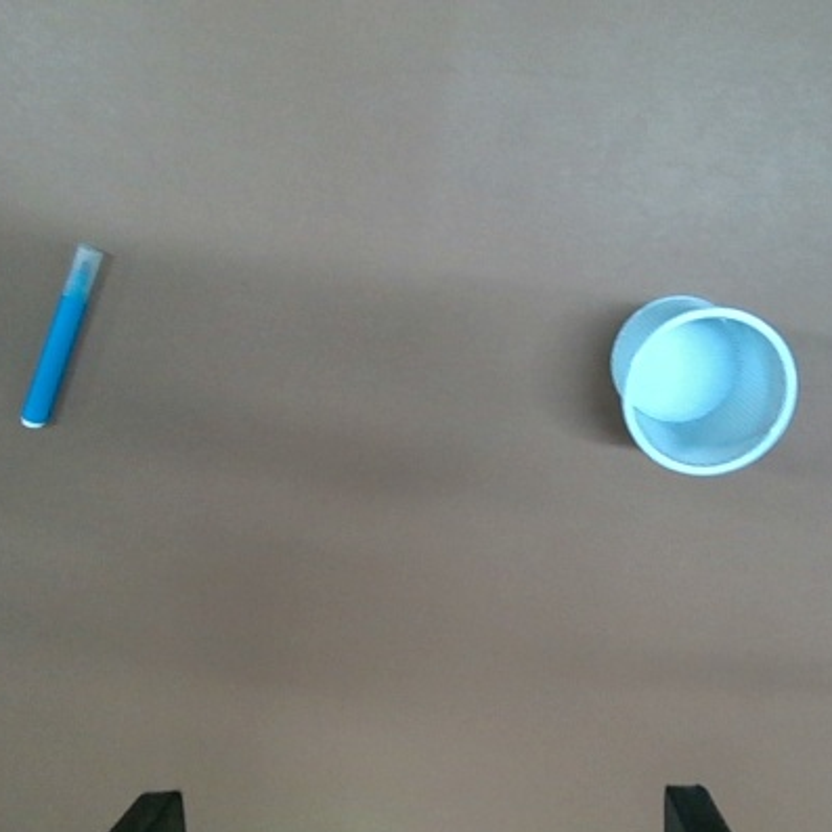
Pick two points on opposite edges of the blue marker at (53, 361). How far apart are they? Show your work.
True span ≈ 13.0 cm
Opposite edges: (32, 426), (92, 247)
Span in pixels = √((92 − 32)² + (426 − 247)²) = 189 px
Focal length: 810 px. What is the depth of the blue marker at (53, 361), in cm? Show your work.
Distance = focal length × true span ÷ span in pixels = 810 × 13.0 ÷ 189 = 55.7 cm
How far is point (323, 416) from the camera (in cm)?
54.6
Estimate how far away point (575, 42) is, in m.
0.462
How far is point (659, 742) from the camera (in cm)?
61.0
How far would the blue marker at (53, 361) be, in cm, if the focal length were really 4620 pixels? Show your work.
Distance = focal length × true span ÷ span in pixels = 4620 × 13.0 ÷ 189 = 317.8 cm
